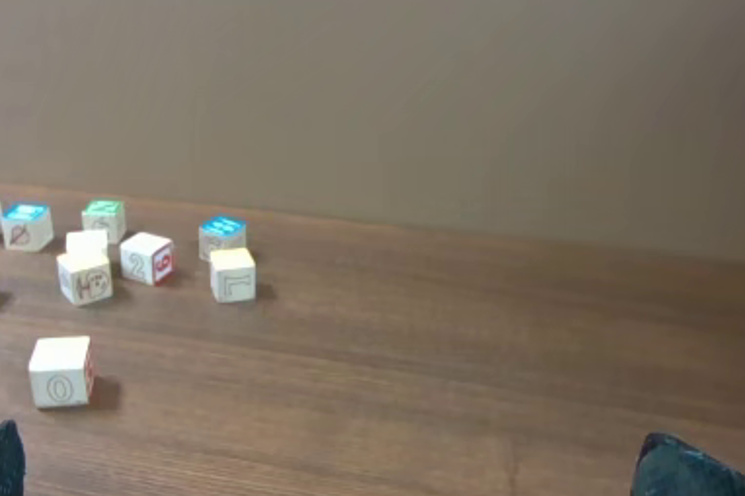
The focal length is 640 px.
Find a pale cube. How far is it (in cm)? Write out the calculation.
Pixel: (59, 368)
Opposite edges: (60, 339), (64, 405)
Size in the image = √((64 - 60)² + (405 - 339)²) = 66 px
Real size ≈ 3.8 cm
Distance = focal length · real size / size in the image = 640 · 3.8 / 66 = 36.8 cm
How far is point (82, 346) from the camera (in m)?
0.375
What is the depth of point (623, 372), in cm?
43.2
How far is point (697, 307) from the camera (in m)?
0.516
